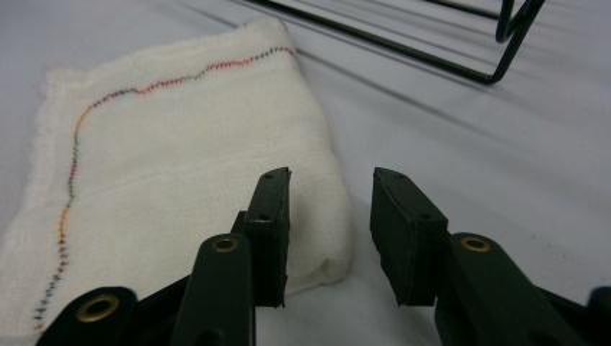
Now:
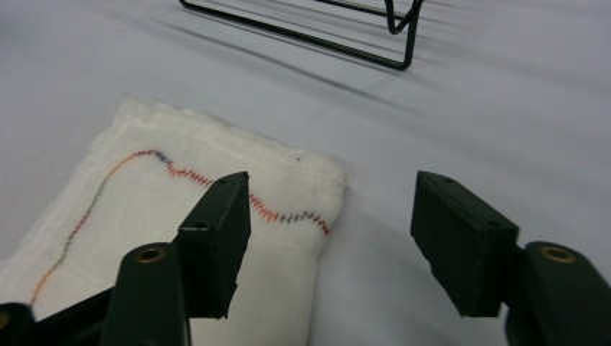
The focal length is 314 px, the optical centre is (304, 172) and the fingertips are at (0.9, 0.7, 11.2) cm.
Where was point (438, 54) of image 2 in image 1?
[536, 65]
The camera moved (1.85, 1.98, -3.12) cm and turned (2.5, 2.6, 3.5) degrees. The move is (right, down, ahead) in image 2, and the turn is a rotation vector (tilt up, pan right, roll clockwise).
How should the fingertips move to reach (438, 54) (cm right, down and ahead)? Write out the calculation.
Match in image 1: (536, 65)
Lens distortion: small
With the camera's turn undone = (536, 65) rotated by (-2.5, -2.6, -3.5) degrees = (505, 70)
Shift in x = 505 - 438 = 67 px
Pixels from centre = 505 - 304 = 201 px
Depth = (focal length * move right - pixels from centre * move ahead) / shift = (314 * 1.85 - 201 * (-3.12)) / 67 = (580.9 - (-627.12)) / 67 = 1208.02 / 67 = 18.0 cm
Right of the camera = (x - centre x) * depth / focal length = (438 - 304) * 18.0 / 314 = 7.7 cm
Down from the camera = (y - centre y) * depth / focal length = (54 - 172) * 18.0 / 314 = -6.8 cm
Offset = (right, down, depth) - fingertips = (7.7, -6.8, 18.0) - (0.9, 0.7, 11.2) = (6.8, -7.5, 6.8) cm
Is that point where the fingertips would close? no
